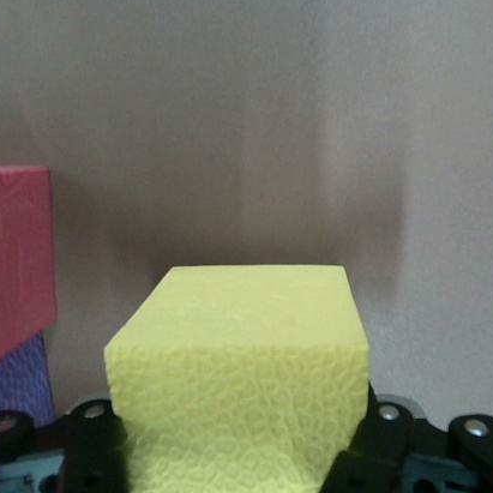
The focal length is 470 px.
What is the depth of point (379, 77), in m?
0.165
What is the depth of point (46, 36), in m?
0.166
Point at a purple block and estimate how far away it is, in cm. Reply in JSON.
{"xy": [17, 384], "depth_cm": 16.3}
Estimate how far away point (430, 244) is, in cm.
17.2
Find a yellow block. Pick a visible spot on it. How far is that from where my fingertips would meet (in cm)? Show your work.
Where the fingertips would meet: at (254, 385), depth ≈ 16.4 cm
Yellow block: at (238, 367), depth ≈ 10.4 cm
Forward = object depth - fingertip depth = 10.4 - 16.4 = -6.0 cm
Right of the fingertips ≈ 0.0 cm
Down from the fingertips ≈ -2.7 cm
Distance = √(forward² + right² + down²) = √((-6.0)² + 0.0² + (-2.7)²) = 6.6 cm
